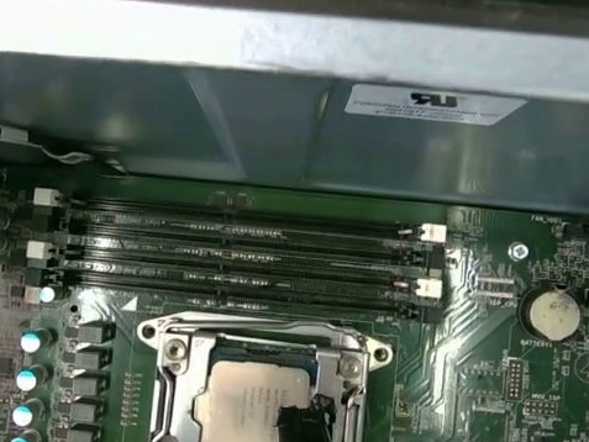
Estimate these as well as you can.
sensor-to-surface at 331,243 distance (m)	0.200
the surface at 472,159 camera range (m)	0.134
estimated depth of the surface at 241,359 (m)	0.192
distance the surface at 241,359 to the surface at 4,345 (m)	0.099
